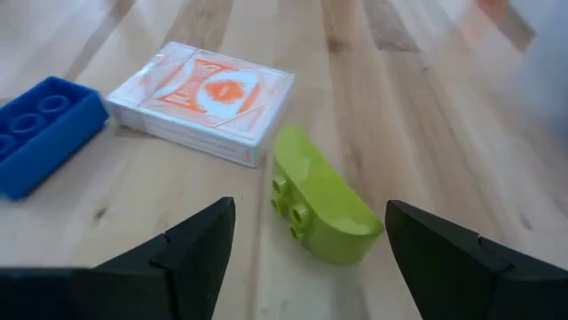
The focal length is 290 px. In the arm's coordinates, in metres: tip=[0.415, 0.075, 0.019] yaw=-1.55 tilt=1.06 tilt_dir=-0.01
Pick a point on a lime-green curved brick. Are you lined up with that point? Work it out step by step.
Lime-green curved brick: at (321, 206)
Spot straight below the gripper: (311, 215)
Offset right in the picture ≈ 0.004 m
Offset up in the picture ≈ 0.001 m
Picture right, in the arm's axes = (cos(yaw), sin(yaw)) = (cos(-1.55), sin(-1.55)) = (0.021, -1.000)
Picture up, in the arm's axes = (-sin(yaw), cos(yaw)) = (1.000, 0.021)
Move = offset right × picture right + offset up × picture up = 0.004 × (0.021, -1.000) + 0.001 × (1.000, 0.021) = (0.001, -0.004) m
Goal = tip + move = (0.415, 0.075) + (0.001, -0.004) = (0.416, 0.071) m
Length of the move = √(0.001² + (-0.004)²) = 0.004 m
Lined up (within 0.02 m)? 0.004 < 0.02, so yes
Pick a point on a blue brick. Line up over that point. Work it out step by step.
Blue brick: at (40, 132)
Spot straight below the gripper: (311, 215)
Offset right in the picture ≈ -0.131 m
Offset up in the picture ≈ 0.046 m
Picture right, in the arm's axes = (cos(yaw), sin(yaw)) = (cos(-1.55), sin(-1.55)) = (0.021, -1.000)
Picture up, in the arm's axes = (-sin(yaw), cos(yaw)) = (1.000, 0.021)
Move = offset right × picture right + offset up × picture up = -0.131 × (0.021, -1.000) + 0.046 × (1.000, 0.021) = (0.043, 0.132) m
Goal = tip + move = (0.415, 0.075) + (0.043, 0.132) = (0.458, 0.207) m
Length of the move = √(0.043² + 0.132²) = 0.139 m
Already lined up (within 0.02 m)? 0.139 ≥ 0.02, so no
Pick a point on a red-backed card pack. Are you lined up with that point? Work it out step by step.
Red-backed card pack: at (202, 100)
Spot straight below the gripper: (311, 215)
Offset right in the picture ≈ -0.056 m
Offset up in the picture ≈ 0.076 m
Picture right, in the arm's axes = (cos(yaw), sin(yaw)) = (cos(-1.55), sin(-1.55)) = (0.021, -1.000)
Picture up, in the arm's axes = (-sin(yaw), cos(yaw)) = (1.000, 0.021)
Move = offset right × picture right + offset up × picture up = -0.056 × (0.021, -1.000) + 0.076 × (1.000, 0.021) = (0.075, 0.058) m
Goal = tip + move = (0.415, 0.075) + (0.075, 0.058) = (0.490, 0.133) m
Length of the move = √(0.075² + 0.058²) = 0.095 m
Lined up (within 0.02 m)? 0.095 ≥ 0.02, so no
